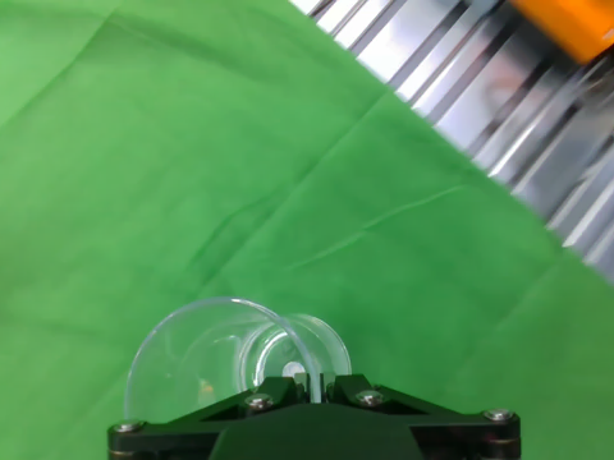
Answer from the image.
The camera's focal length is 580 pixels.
- the surface at (344, 221) depth: 14.9 inches
- the surface at (122, 330) observed depth: 13.9 inches
- spatial distance the surface at (122, 330) to the surface at (70, 136): 5.0 inches
- camera range to the surface at (425, 65): 15.9 inches
